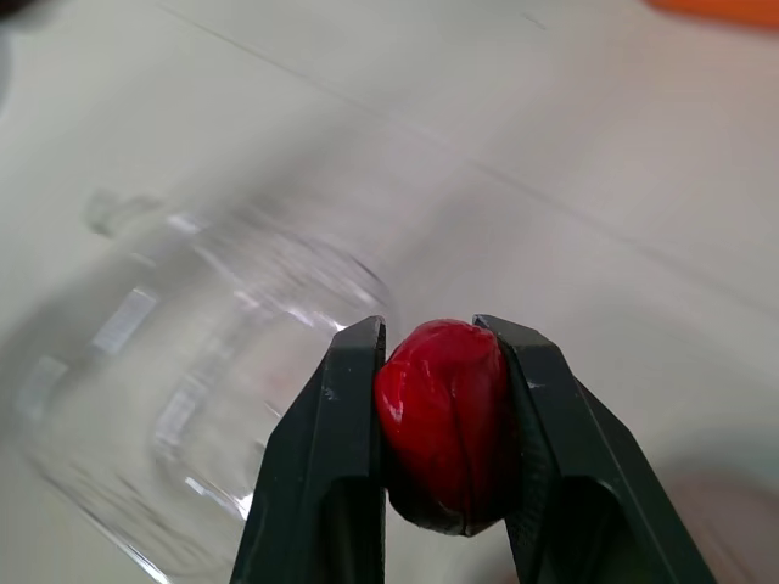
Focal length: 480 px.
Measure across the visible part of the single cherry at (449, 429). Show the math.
Actual span ≈ 3.1 cm
Edge pixels: (438, 320), (461, 534)
Apparent span = √((461 - 438)² + (534 - 320)²) = 215 px
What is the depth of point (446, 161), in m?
0.35
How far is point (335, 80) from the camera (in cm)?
42.7
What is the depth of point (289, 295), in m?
0.32
